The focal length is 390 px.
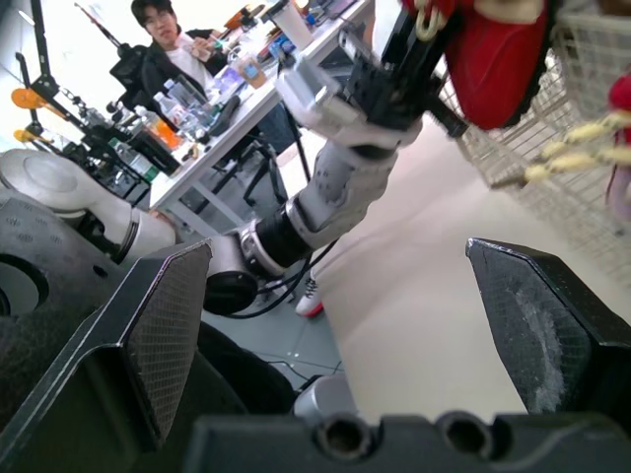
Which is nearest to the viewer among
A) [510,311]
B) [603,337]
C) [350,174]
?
[603,337]

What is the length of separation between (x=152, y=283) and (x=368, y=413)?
26.8 cm

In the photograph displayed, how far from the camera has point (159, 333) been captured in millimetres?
70

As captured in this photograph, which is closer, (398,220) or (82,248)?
(82,248)

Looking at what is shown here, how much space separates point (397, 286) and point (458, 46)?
0.205 meters

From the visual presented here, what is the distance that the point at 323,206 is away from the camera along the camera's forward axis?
0.351 m

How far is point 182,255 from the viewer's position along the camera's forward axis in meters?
0.088

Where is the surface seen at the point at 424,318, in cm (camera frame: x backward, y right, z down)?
(-31.4, 9.1, 6.9)

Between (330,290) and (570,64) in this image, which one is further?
(330,290)

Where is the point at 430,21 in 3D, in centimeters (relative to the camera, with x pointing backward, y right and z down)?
(-21.3, 6.6, -12.1)

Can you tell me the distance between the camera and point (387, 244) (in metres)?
0.396

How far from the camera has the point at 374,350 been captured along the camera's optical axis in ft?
1.075

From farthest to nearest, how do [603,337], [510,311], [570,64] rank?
[570,64], [510,311], [603,337]

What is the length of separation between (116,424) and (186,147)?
1.536m

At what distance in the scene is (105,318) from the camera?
63mm

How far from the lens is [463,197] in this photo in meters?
0.369

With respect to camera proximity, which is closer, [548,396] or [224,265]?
[548,396]

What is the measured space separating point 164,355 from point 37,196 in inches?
11.08

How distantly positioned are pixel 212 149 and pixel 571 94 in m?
1.210

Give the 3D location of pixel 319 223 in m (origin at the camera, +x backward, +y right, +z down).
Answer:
(-0.362, 0.005, -0.012)

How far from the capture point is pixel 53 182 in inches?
11.72

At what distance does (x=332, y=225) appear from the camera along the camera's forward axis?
1.189ft

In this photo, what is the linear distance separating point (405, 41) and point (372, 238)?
0.730ft
